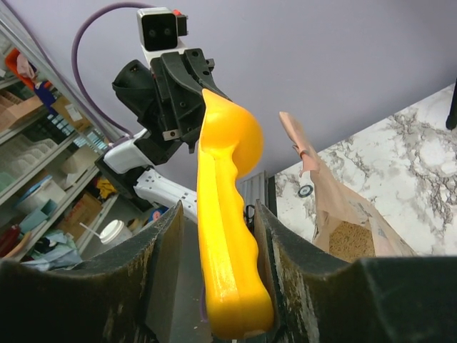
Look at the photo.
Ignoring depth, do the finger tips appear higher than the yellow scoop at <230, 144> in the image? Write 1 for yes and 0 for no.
0
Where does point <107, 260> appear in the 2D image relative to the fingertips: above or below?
below
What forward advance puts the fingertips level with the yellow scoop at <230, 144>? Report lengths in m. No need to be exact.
0.05 metres
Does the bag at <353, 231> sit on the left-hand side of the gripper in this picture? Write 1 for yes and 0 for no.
0
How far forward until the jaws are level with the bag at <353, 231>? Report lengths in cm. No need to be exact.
12 centimetres
